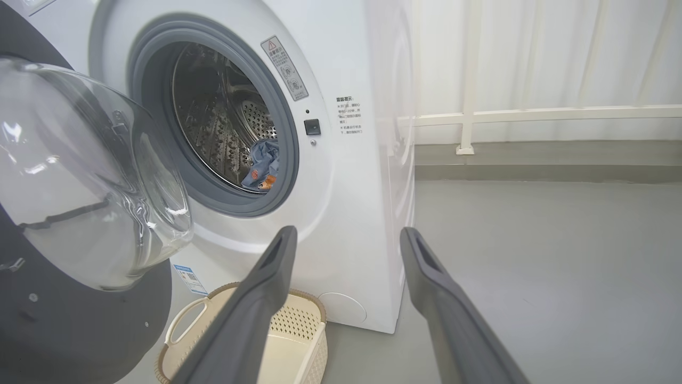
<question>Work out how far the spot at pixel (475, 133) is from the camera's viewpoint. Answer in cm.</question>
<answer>128 cm</answer>
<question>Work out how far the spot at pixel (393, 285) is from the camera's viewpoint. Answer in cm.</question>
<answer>51 cm</answer>
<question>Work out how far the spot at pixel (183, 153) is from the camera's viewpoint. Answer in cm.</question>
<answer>58 cm</answer>
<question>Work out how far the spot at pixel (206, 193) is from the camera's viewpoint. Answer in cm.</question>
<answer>57 cm</answer>
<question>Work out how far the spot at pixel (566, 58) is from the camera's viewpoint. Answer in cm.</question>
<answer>98 cm</answer>
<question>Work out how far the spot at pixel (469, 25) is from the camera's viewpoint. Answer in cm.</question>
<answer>105 cm</answer>
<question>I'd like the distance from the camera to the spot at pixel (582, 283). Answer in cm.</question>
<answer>63 cm</answer>
